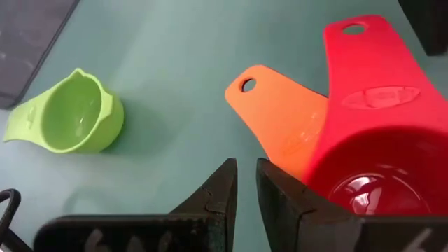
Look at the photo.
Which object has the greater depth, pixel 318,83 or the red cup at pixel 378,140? Pixel 318,83 sits farther back.
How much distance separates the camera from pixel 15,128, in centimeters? Somewhere near 19.6 cm.
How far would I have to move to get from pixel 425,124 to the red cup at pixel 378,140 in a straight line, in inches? Roughly 0.6 in.
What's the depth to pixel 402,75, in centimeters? Roughly 9.2 cm from the viewpoint.
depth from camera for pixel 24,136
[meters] About 0.187 m from the camera.
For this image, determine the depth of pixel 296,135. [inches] It's roughly 4.0 in from the lens.
